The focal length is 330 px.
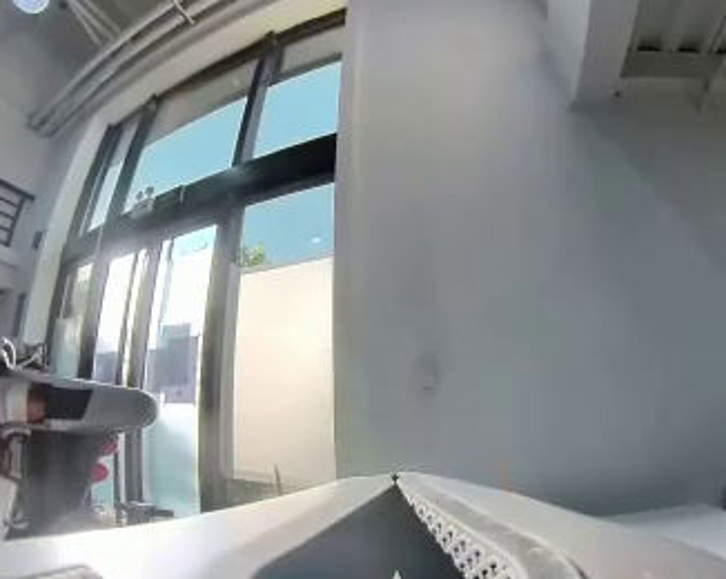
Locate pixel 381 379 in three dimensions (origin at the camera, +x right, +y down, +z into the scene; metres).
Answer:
(0.068, 0.339, 1.235)

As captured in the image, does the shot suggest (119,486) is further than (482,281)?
Yes

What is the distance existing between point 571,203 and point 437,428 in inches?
39.43

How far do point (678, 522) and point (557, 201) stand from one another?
1156 millimetres

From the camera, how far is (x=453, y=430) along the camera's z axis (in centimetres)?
108.2

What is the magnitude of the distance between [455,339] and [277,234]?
135.2 cm

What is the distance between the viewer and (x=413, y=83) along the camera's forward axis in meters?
1.630

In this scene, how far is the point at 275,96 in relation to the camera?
8.487 feet

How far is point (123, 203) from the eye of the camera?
2.974 metres

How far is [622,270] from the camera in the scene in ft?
3.302

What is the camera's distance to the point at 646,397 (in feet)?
2.804

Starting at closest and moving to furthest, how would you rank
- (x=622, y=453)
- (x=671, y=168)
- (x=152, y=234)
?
(x=622, y=453) → (x=671, y=168) → (x=152, y=234)

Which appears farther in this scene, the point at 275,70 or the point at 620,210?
the point at 275,70

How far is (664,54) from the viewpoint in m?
1.052

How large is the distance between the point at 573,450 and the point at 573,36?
62.83 inches

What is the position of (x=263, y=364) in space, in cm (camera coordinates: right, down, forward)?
(-55.3, 40.6, 181.9)

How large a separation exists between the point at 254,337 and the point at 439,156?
1368 millimetres

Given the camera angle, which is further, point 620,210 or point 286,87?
point 286,87

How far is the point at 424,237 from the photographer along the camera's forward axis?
1341 mm

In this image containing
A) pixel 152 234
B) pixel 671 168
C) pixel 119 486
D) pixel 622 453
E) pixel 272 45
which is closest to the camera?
pixel 622 453

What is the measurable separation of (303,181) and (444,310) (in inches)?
51.02

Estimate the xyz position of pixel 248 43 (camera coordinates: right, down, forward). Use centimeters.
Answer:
(-118.4, -243.8, 294.3)

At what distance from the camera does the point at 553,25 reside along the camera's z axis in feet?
3.966
